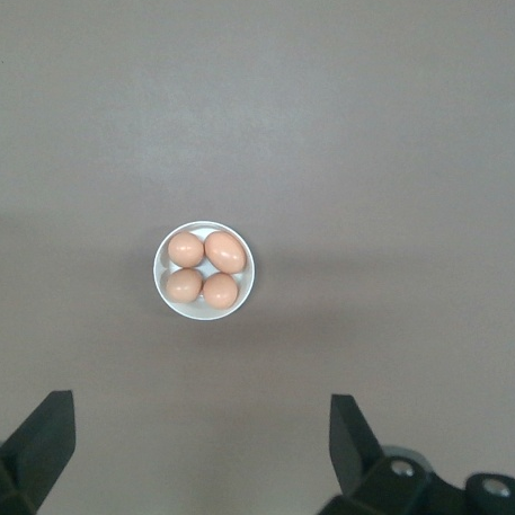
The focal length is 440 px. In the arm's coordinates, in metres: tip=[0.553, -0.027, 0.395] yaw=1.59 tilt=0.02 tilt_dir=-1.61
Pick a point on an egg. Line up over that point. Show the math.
Egg: at (225, 255)
Going straight down, the gripper lands at: (229, 262)
Gap right in the picture ≈ -0.004 m
Gap up in the picture ≈ 0.009 m
Picture right, in the arm's axes = (cos(yaw), sin(yaw)) = (cos(1.59), sin(1.59)) = (-0.019, 1.000)
Picture up, in the arm's axes = (-sin(yaw), cos(yaw)) = (-1.000, -0.019)
Move = gap right × picture right + gap up × picture up = -0.004 × (-0.019, 1.000) + 0.009 × (-1.000, -0.019) = (-0.009, -0.004) m
Goal = tip + move = (0.553, -0.027) + (-0.009, -0.004) = (0.544, -0.031) m
Length of the move = √((-0.009)² + (-0.004)²) = 0.010 m
Lined up before moving (within 0.02 m)? 0.010 < 0.02, so yes
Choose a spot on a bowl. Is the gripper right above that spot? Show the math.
Bowl: at (198, 309)
Going straight down, the gripper lands at: (229, 262)
Gap right in the picture ≈ -0.038 m
Gap up in the picture ≈ -0.058 m
Picture right, in the arm's axes = (cos(yaw), sin(yaw)) = (cos(1.59), sin(1.59)) = (-0.019, 1.000)
Picture up, in the arm's axes = (-sin(yaw), cos(yaw)) = (-1.000, -0.019)
Move = gap right × picture right + gap up × picture up = -0.038 × (-0.019, 1.000) + (-0.058) × (-1.000, -0.019) = (0.059, -0.037) m
Goal = tip + move = (0.553, -0.027) + (0.059, -0.037) = (0.612, -0.064) m
Length of the move = √(0.059² + (-0.037)²) = 0.070 m
Lined up (within 0.02 m)? 0.070 ≥ 0.02, so no
